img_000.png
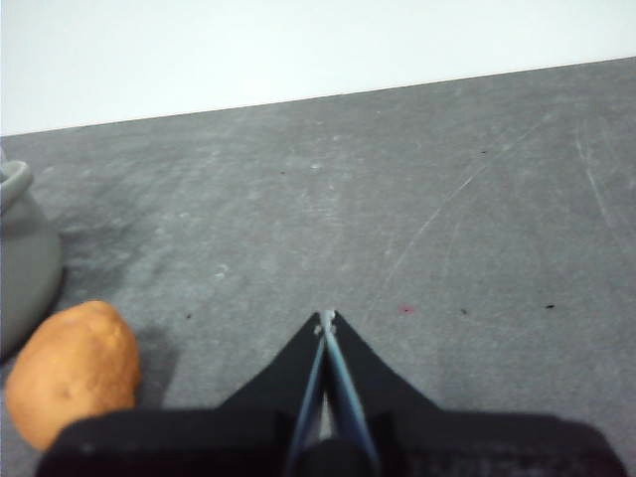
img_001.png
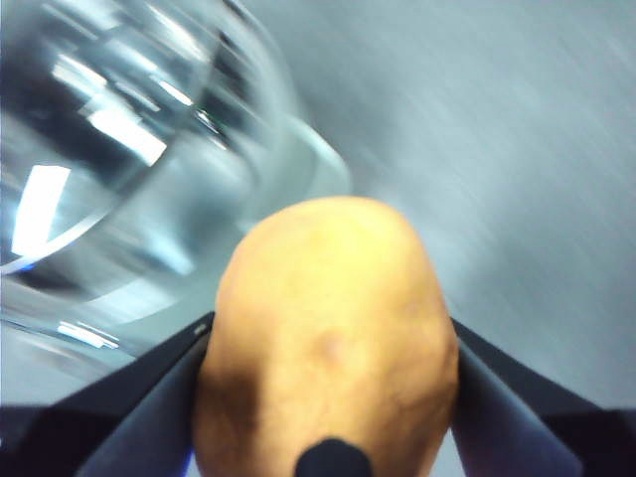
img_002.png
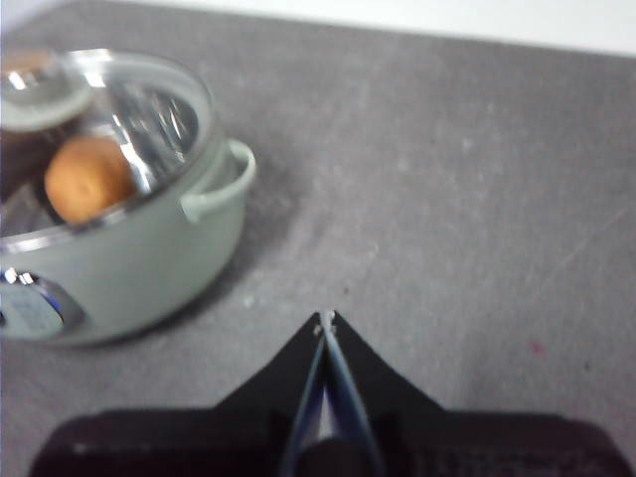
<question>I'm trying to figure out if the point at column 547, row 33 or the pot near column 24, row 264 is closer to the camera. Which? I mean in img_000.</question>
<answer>the pot near column 24, row 264</answer>
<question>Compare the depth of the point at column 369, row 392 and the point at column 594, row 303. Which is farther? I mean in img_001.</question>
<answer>the point at column 594, row 303</answer>
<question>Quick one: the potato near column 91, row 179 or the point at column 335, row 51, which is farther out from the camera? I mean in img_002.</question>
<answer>the point at column 335, row 51</answer>
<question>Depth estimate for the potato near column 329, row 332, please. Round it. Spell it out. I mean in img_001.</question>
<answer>eight centimetres</answer>
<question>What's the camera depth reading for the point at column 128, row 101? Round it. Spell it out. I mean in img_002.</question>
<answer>forty-two centimetres</answer>
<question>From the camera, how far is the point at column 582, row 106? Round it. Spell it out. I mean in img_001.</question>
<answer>thirty-seven centimetres</answer>
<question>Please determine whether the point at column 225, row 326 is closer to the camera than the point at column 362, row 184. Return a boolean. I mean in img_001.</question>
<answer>true</answer>
